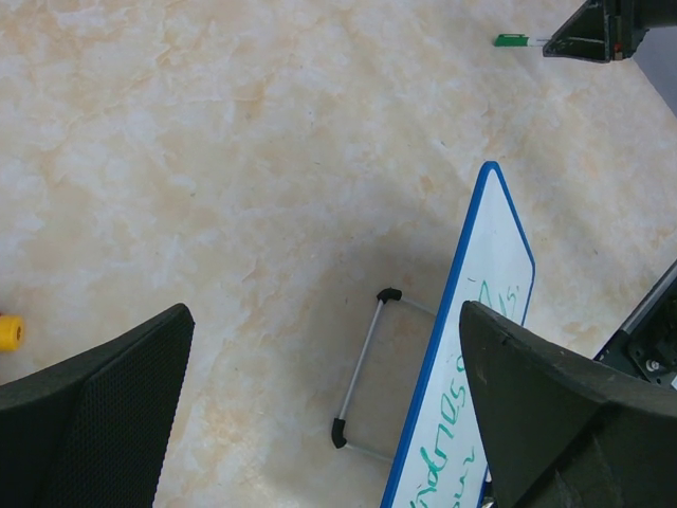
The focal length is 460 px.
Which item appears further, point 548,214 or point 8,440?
point 548,214

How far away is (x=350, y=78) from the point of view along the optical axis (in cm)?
50.8

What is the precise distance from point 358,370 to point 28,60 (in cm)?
41.4

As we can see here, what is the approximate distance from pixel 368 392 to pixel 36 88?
1.348ft

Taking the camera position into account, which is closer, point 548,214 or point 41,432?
point 41,432

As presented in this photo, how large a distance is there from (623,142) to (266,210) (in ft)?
1.67

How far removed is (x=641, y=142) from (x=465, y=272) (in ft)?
1.64

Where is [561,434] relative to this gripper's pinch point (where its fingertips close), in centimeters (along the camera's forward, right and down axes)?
(-6.5, 4.5, 1.4)

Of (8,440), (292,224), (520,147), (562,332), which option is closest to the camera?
(8,440)

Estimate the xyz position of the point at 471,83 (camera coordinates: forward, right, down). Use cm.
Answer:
(56.4, 16.2, -21.0)

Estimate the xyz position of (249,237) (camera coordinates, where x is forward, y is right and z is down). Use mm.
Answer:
(431, -85, -15)

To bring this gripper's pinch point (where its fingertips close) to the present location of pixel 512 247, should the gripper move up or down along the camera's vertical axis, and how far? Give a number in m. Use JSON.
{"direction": "up", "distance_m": 0.025}

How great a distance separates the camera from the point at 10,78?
15.43 inches

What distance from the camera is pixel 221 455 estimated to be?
382 mm

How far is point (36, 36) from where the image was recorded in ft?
1.34

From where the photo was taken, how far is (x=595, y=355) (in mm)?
533

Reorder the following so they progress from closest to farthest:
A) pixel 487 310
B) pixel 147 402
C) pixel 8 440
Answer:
pixel 8 440 < pixel 147 402 < pixel 487 310

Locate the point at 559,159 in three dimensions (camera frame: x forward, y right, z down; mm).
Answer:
(583, 278, -120)

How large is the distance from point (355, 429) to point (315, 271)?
0.15 metres

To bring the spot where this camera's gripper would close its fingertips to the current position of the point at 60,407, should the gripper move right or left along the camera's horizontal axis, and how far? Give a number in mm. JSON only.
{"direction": "left", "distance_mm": 41}

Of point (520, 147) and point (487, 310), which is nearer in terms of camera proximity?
point (487, 310)

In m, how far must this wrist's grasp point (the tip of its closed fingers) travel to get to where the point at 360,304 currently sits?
0.31

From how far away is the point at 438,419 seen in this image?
0.31 m

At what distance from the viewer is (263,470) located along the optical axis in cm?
39.0

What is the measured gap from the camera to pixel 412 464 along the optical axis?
0.28 m

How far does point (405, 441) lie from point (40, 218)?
340mm

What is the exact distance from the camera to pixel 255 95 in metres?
0.47
